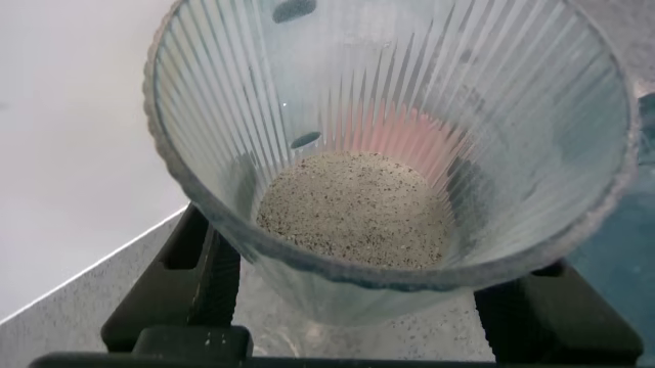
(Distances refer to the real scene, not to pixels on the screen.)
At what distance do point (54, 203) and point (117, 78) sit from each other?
0.17 m

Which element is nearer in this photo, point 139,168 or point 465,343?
point 465,343

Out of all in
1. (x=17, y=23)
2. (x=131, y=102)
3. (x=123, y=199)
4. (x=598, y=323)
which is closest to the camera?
(x=598, y=323)

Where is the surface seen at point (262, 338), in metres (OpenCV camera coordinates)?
(-0.059, 0.158, 0.333)

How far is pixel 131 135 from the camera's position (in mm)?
329

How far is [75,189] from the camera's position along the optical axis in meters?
0.35

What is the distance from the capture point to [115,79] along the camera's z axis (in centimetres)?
28.2

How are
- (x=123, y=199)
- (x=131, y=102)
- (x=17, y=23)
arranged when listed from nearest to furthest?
(x=17, y=23) → (x=131, y=102) → (x=123, y=199)

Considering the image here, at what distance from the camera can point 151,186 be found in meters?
0.39

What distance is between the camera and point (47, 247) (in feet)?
1.28

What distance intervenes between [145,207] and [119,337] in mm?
388

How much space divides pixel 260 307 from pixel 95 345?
22.3cm

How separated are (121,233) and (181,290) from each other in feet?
1.38

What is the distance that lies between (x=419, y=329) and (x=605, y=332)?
24.8 centimetres

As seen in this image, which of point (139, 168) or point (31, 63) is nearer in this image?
point (31, 63)

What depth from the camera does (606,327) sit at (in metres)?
0.07

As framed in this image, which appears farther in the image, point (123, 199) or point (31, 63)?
point (123, 199)

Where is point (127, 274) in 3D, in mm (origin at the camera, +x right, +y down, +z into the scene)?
(-251, 119, 425)

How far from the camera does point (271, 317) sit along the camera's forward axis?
1.113 ft

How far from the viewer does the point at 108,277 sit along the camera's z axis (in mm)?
432

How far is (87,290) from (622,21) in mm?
700

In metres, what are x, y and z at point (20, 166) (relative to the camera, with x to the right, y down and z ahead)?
(-0.280, -0.016, 0.305)

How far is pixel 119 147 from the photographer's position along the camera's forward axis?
33.2 centimetres
